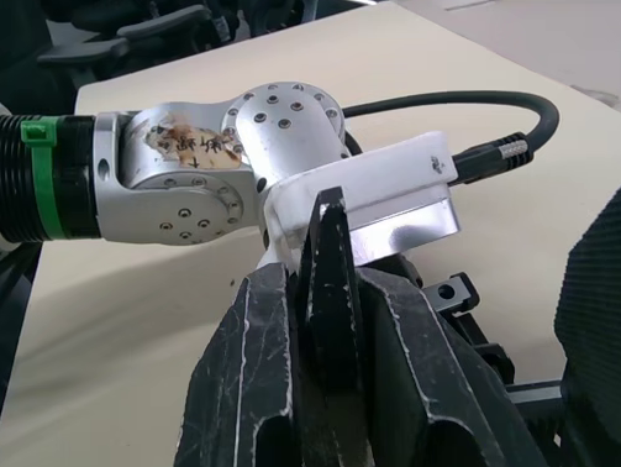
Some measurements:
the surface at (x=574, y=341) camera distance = 9 cm
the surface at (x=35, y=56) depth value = 122 cm
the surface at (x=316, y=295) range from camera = 8 cm
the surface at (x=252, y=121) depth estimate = 21 cm
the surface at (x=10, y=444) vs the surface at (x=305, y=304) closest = the surface at (x=305, y=304)
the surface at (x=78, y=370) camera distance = 24 cm
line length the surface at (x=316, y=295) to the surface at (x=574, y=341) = 5 cm
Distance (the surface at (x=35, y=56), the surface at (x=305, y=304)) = 142 cm
